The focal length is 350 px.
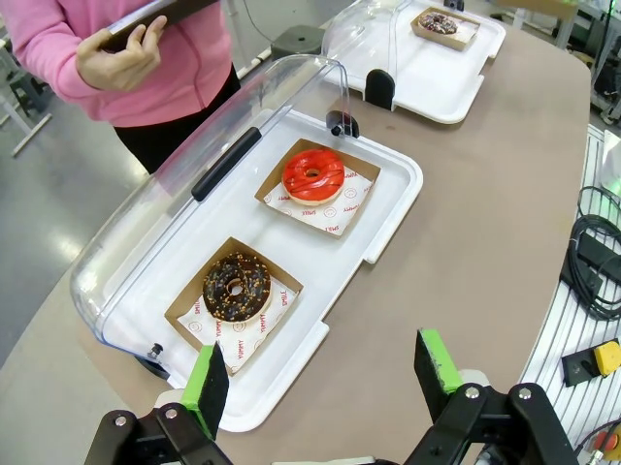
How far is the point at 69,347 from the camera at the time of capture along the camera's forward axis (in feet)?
4.461

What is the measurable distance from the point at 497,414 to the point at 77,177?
2.440m

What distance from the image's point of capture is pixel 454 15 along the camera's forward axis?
0.704 meters

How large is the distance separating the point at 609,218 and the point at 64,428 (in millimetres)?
2150

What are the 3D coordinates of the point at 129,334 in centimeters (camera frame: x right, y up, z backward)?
(-25.4, -13.8, -43.7)

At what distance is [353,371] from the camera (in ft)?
1.343

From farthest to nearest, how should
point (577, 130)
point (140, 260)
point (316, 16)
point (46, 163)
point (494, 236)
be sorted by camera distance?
point (316, 16) → point (46, 163) → point (577, 130) → point (494, 236) → point (140, 260)

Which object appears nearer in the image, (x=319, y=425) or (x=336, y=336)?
(x=319, y=425)

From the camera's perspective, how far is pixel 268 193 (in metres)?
0.524

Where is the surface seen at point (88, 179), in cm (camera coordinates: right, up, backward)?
(-138.8, 36.1, -188.1)

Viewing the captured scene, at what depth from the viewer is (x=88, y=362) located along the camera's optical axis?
51.98 inches

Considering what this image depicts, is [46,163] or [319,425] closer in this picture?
[319,425]

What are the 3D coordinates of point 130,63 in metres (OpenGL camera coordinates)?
(-0.224, 0.217, -0.361)

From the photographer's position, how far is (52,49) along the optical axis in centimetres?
37.4

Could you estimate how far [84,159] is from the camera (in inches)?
77.59

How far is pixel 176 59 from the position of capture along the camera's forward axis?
566mm

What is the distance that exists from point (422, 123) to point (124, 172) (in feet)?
6.015

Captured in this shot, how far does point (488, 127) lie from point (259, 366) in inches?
21.76

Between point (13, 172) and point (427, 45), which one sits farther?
point (13, 172)

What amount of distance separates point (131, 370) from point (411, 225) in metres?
0.459

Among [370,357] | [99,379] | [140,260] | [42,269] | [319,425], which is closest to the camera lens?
[140,260]

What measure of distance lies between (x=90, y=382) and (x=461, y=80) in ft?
5.753

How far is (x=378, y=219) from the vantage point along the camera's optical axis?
1.620 ft
